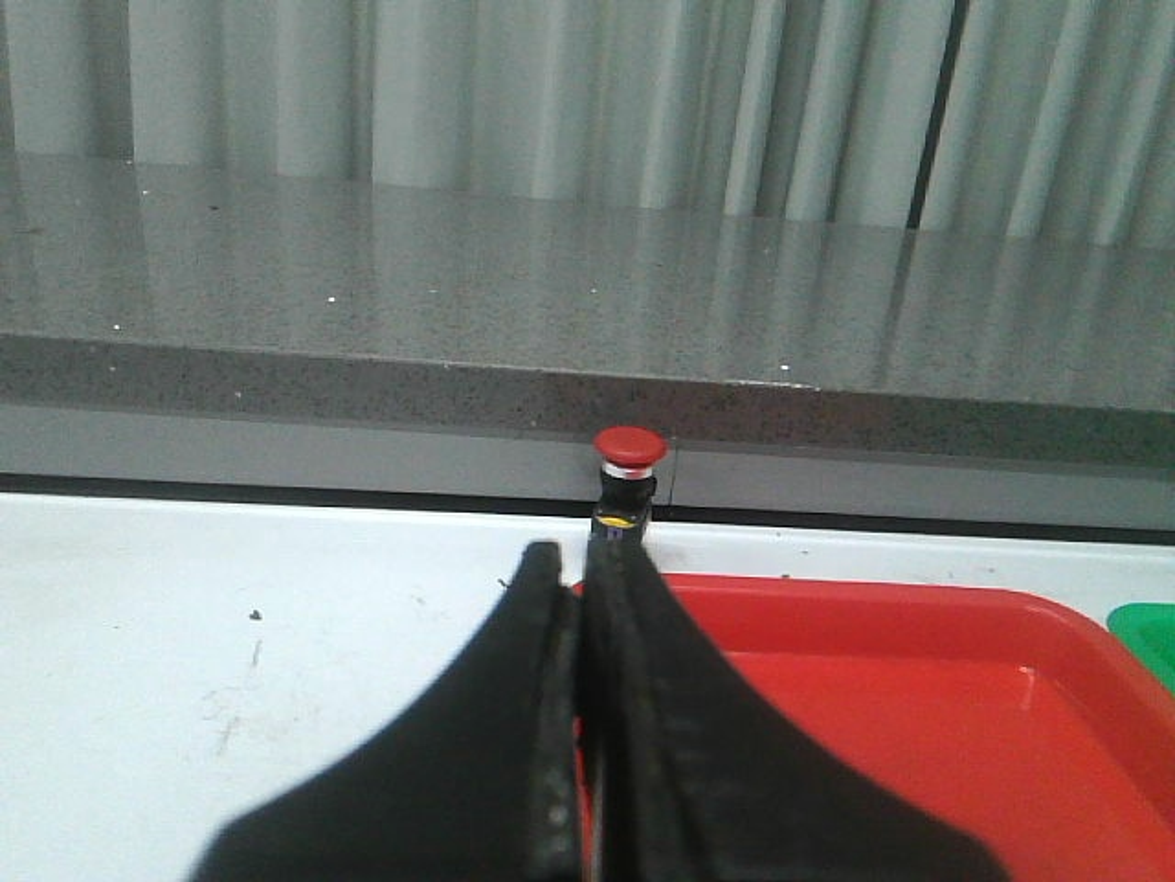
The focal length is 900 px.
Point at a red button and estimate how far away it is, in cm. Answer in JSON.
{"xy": [626, 445], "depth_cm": 47.9}
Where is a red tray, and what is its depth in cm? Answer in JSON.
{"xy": [984, 702], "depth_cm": 41.8}
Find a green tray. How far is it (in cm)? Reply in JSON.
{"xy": [1144, 625], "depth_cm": 44.1}
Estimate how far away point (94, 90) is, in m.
1.067
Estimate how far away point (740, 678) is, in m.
0.084
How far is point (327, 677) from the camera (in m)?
0.400
